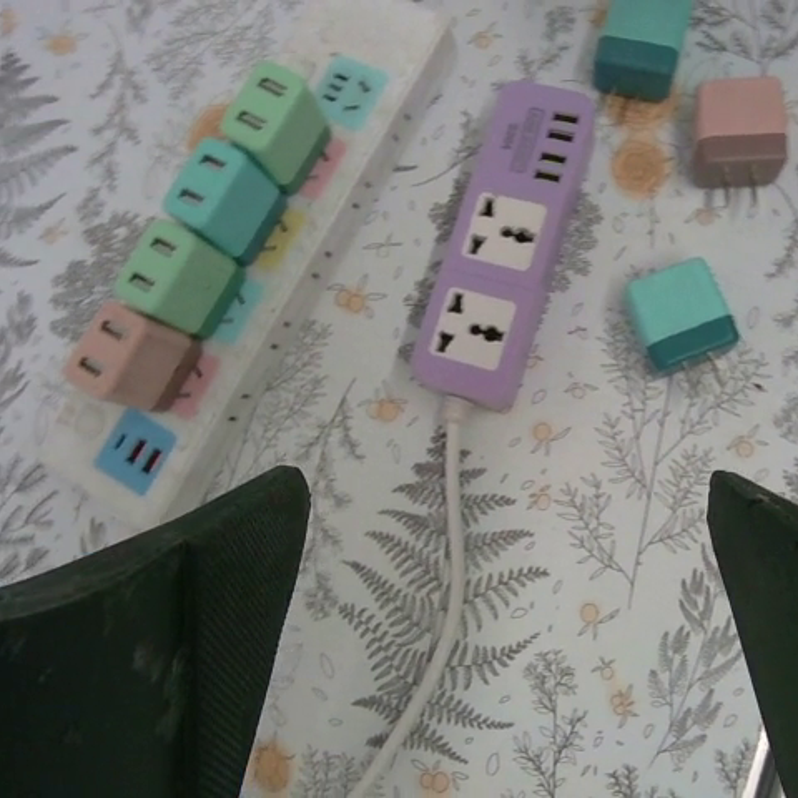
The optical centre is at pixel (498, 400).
### camera frame (x right, y down, z forward): where is the white socket strip relative to the fingertip point, in millimetres?
(-53, -194, 183)

